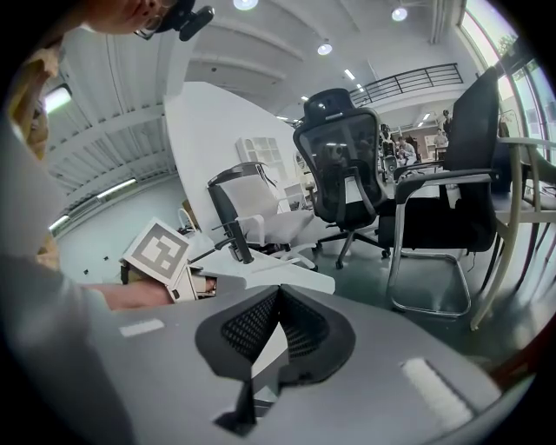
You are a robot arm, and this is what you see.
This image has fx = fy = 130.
distant one of the spot at <360, 214>, the spot at <273, 202> ... The spot at <273, 202>.
the spot at <175, 288> camera range ... 11.4 centimeters.
est. distance the spot at <175, 288> to the spot at <290, 162> ... 360.9 centimeters.
